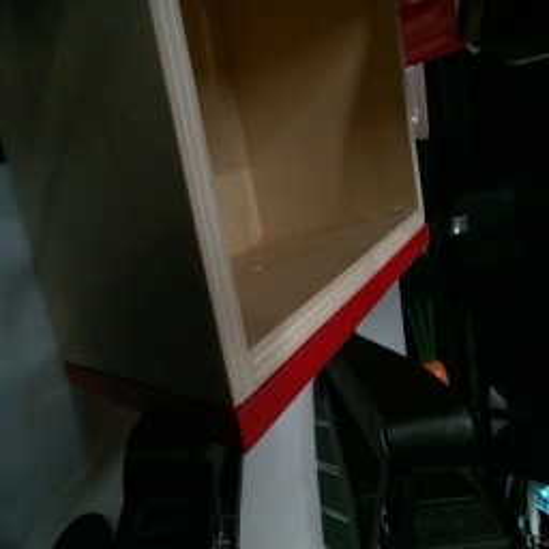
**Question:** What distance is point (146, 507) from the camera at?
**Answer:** 6.9 centimeters

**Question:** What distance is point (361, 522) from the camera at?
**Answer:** 9.9 centimeters

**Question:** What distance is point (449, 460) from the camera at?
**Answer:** 7.2 centimeters

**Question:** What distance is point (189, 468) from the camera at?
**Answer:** 6.9 centimeters

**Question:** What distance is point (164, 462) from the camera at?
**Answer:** 6.9 centimeters

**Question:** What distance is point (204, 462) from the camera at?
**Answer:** 7.0 centimeters

